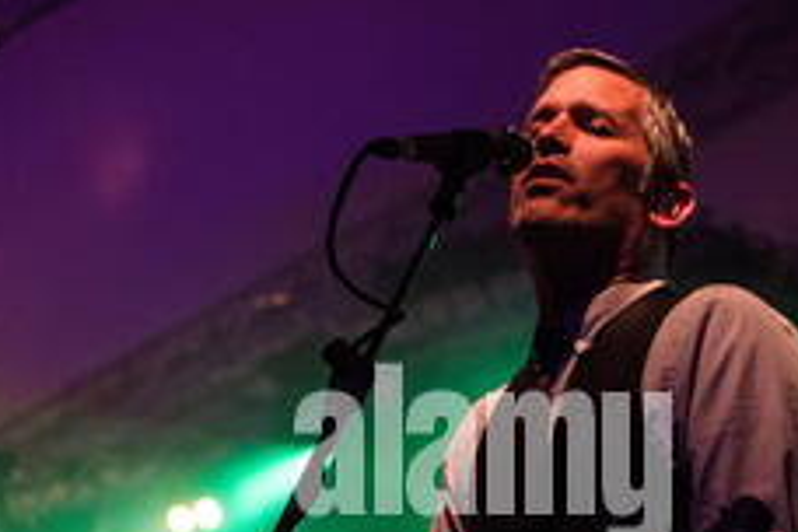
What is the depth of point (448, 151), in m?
2.477
